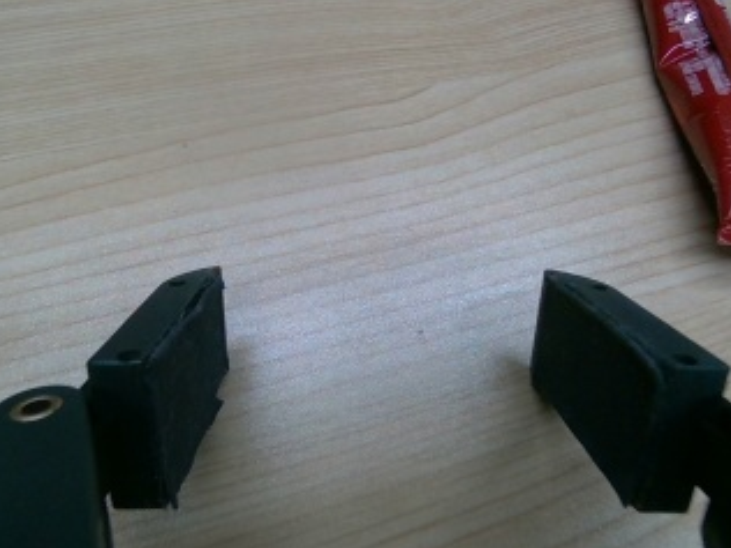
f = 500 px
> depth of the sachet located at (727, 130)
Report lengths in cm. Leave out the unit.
13.7
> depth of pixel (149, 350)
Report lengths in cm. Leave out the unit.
5.9
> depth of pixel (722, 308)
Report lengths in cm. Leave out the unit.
11.8
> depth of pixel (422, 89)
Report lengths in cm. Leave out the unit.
15.1
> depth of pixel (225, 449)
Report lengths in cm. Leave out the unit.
9.5
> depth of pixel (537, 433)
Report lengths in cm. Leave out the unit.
10.1
